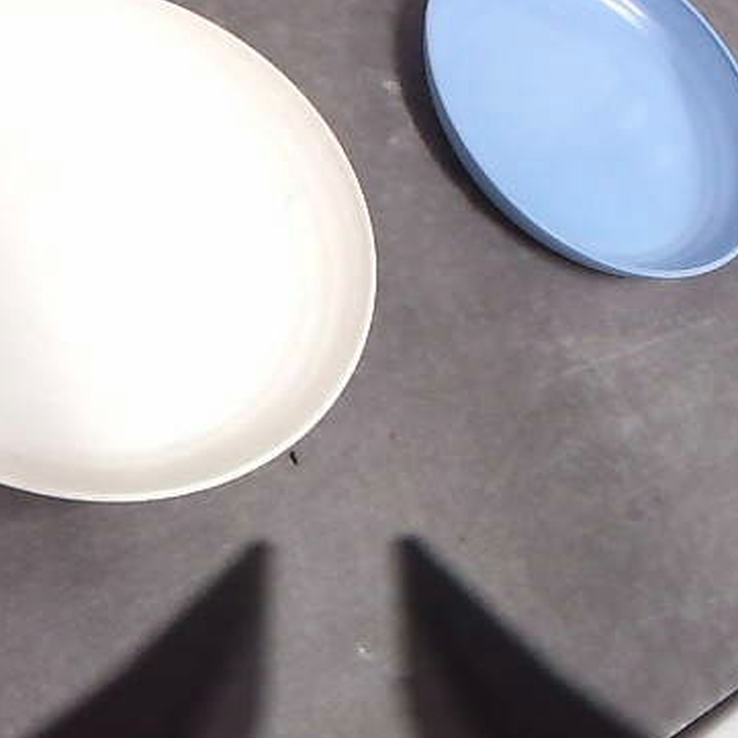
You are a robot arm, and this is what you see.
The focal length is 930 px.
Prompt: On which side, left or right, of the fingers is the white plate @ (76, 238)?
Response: left

